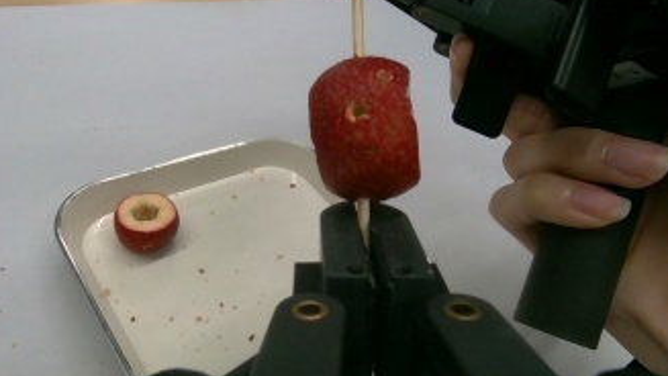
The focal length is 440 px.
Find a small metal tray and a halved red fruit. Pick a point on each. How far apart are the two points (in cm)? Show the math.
Small metal tray: pixel (90, 209), depth ≈ 21.6 cm
Halved red fruit: pixel (148, 221), depth ≈ 20.5 cm
Gap across the image ≈ 3.3 cm
Depth gap = 21.6 − 20.5 = 1.1 cm
Distance = √(gap across the image² + depth gap²) = √(3.3² + 1.1²) = 3.5 cm
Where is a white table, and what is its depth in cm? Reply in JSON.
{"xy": [35, 92], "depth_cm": 28.4}
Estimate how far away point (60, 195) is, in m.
0.230
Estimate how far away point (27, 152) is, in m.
0.246
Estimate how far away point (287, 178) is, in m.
0.278
